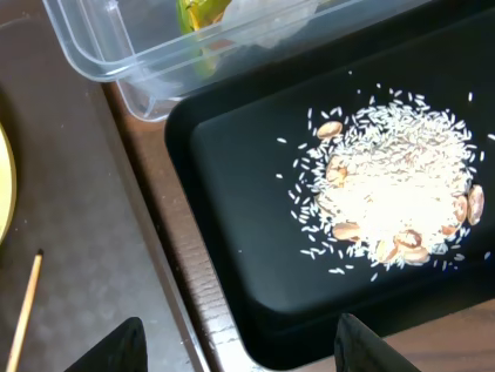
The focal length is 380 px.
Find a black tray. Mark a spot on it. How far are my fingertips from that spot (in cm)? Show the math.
Where the fingertips would meet: pixel (232, 349), depth ≈ 9.5 cm
Black tray: pixel (490, 48), depth ≈ 26.7 cm
Forward = object depth - fingertip depth = 26.7 - 9.5 = 17.2 cm
Right of the fingertips ≈ 18.3 cm
Down from the fingertips ≈ -14.9 cm
Distance = √(forward² + right² + down²) = √(17.2² + 18.3² + (-14.9)²) = 29.2 cm
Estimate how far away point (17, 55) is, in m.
0.28
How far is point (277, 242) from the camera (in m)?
0.28
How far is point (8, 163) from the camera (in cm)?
27.5
